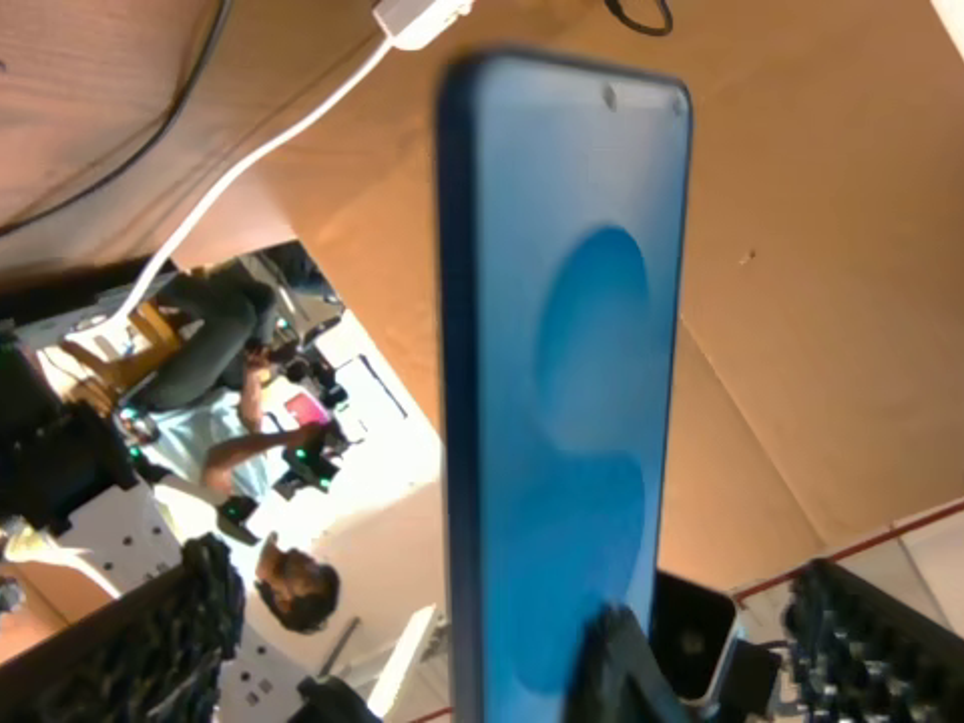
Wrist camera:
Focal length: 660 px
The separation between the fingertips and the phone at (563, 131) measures 7.4 cm.
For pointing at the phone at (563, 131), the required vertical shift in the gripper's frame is up.
